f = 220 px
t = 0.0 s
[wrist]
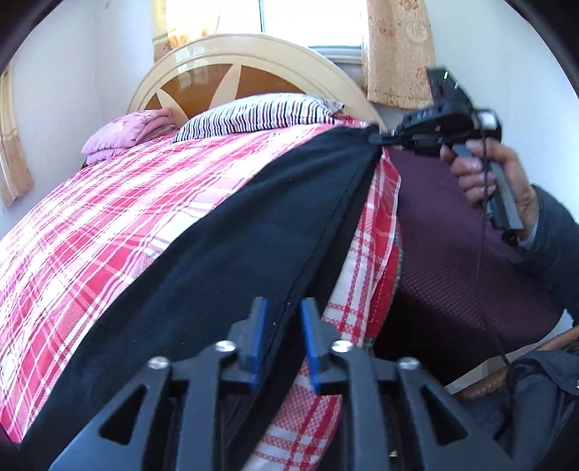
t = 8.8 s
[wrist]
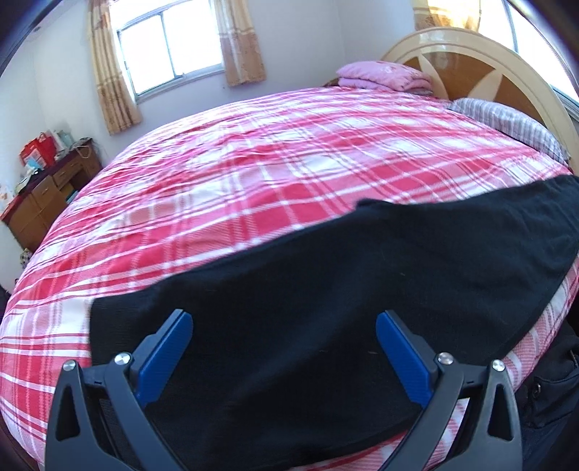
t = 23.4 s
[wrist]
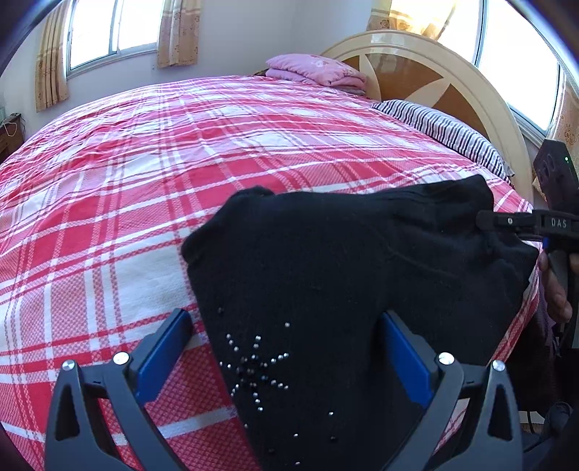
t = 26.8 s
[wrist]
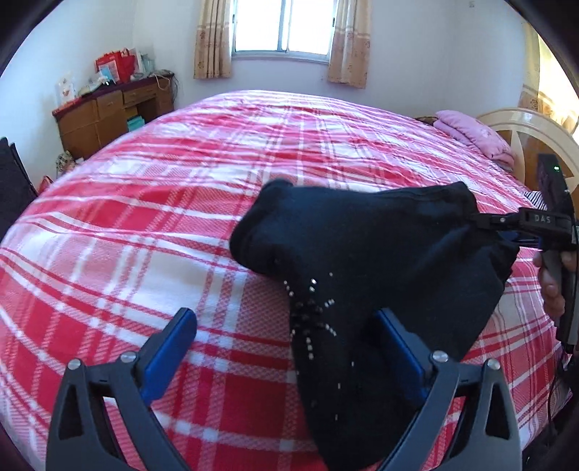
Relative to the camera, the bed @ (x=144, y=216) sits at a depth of 167 mm.
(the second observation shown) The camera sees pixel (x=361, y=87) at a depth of 1056 mm.
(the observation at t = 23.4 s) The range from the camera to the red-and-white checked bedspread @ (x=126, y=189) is 167 mm.
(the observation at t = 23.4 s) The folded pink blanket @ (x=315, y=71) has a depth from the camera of 892 mm.
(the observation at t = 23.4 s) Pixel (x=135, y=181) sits 176 mm from the camera.
